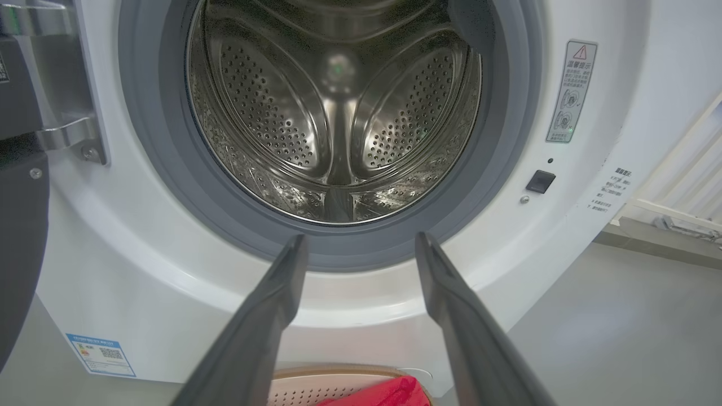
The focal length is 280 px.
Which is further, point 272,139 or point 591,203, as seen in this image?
point 272,139

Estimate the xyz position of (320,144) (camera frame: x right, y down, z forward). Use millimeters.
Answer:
(-88, -109, 595)

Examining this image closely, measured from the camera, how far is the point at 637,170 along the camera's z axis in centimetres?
24.1

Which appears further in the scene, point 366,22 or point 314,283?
point 366,22

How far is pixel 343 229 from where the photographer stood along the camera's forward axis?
340mm

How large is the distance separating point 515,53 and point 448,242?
0.187 metres

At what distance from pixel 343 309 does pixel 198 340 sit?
0.617 ft

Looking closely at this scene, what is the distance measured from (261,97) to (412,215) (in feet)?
1.218

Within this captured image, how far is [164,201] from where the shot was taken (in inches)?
9.78

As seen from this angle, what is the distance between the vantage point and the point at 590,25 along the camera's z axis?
0.189 m

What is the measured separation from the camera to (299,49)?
1.554 feet

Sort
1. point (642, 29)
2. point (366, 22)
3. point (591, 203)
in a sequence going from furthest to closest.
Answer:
point (366, 22)
point (591, 203)
point (642, 29)

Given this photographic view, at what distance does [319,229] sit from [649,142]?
334 mm

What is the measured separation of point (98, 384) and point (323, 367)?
349 mm

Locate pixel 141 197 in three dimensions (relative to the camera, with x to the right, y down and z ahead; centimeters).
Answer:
(-20.0, 0.2, 24.4)

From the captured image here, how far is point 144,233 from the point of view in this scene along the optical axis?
26.4 centimetres

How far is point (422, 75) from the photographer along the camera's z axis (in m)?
0.496

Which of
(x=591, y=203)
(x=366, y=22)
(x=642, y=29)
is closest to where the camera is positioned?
(x=642, y=29)

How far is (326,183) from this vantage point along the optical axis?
2.025ft

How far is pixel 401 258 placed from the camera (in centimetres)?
30.6

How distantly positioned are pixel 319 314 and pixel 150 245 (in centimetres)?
20.0

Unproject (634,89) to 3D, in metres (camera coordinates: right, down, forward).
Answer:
(0.209, -0.081, 0.201)

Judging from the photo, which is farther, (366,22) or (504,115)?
(366,22)
